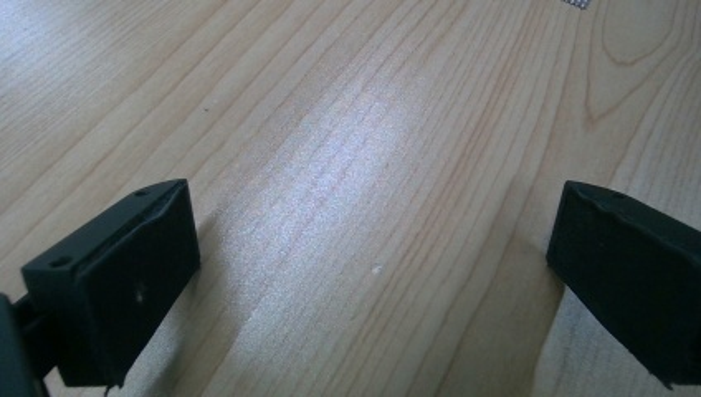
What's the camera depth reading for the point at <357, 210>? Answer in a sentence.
The point at <357, 210> sits about 4.0 inches away.

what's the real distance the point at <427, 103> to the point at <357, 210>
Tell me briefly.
Roughly 1.7 inches.

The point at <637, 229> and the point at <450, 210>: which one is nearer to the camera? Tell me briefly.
The point at <637, 229>, by the look of it.

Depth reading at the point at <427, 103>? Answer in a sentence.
It's 4.5 inches away.

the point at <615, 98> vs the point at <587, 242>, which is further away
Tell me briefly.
The point at <615, 98>.

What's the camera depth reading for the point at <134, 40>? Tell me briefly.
Looks like 4.8 inches.

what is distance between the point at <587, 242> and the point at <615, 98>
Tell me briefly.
About 2.8 inches, straight-line.

